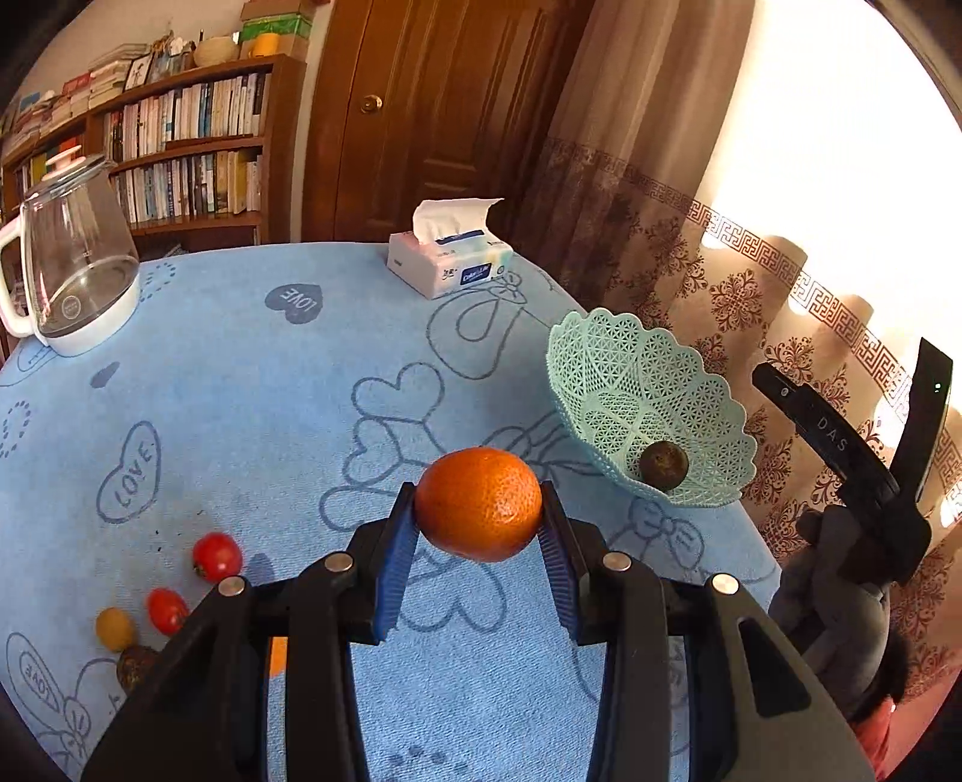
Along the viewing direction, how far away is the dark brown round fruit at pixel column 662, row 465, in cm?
26.3 cm.

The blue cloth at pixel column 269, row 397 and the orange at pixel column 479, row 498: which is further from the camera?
The blue cloth.

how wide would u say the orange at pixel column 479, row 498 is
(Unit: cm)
3.7 cm.

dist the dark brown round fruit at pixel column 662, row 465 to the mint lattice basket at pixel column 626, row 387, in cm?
11.6 cm.

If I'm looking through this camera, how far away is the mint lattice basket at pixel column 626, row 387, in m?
0.360 m.

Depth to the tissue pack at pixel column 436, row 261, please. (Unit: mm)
370 mm.

